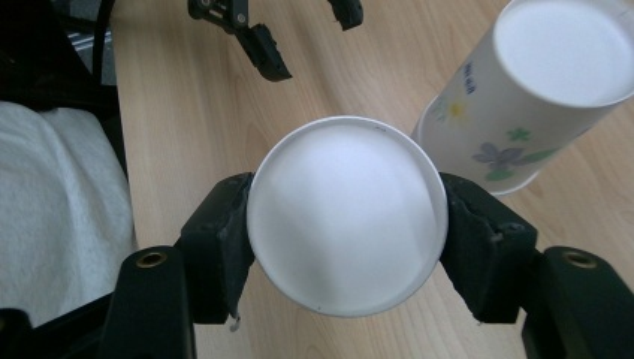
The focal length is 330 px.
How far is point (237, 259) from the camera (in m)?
0.080
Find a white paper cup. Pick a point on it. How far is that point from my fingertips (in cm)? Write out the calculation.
Where the fingertips would meet: pixel (341, 204), depth: about 11.2 cm
White paper cup: pixel (542, 78), depth: about 11.9 cm
Ahead = object depth - fingertip depth = 11.9 - 11.2 = 0.7 cm
Right of the fingertips: about 7.5 cm
Down from the fingertips: about -4.6 cm
Straight-line distance = sqrt(ahead^2 + right^2 + down^2) = sqrt(0.7^2 + 7.5^2 + (-4.6)^2) = 8.8 cm
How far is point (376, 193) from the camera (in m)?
0.089
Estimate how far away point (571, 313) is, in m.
0.055
